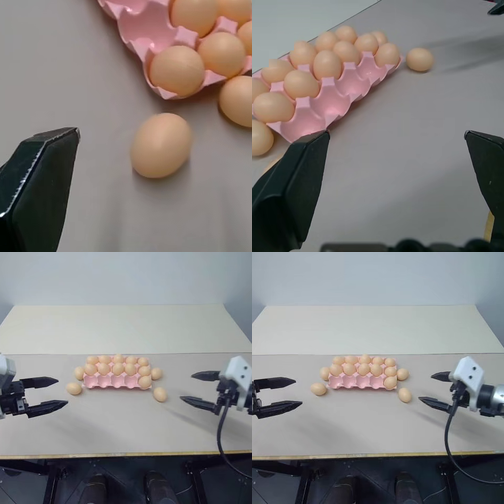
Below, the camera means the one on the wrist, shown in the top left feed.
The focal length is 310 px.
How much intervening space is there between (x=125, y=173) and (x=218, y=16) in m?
0.171

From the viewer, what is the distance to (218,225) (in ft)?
0.676

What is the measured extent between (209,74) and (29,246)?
0.211m

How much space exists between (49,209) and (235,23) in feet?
0.866

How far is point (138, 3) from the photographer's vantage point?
30.2 centimetres

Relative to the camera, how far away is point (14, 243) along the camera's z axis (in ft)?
0.199

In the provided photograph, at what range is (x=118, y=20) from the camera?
27.3cm

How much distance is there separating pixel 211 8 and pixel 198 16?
1.6 centimetres

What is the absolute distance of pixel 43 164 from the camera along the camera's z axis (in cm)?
7.1

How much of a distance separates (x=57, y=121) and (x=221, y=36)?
0.495 feet

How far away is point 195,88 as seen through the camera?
234mm

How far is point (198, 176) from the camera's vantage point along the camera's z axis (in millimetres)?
228

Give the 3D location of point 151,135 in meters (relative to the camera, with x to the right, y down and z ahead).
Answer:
(0.017, 0.006, 0.204)

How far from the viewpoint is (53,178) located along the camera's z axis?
76mm

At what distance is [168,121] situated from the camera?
211 mm

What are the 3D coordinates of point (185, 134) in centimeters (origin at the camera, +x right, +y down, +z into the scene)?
(4.1, 0.6, 21.2)

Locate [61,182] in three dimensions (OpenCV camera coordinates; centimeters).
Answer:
(-1.7, 1.5, 8.5)
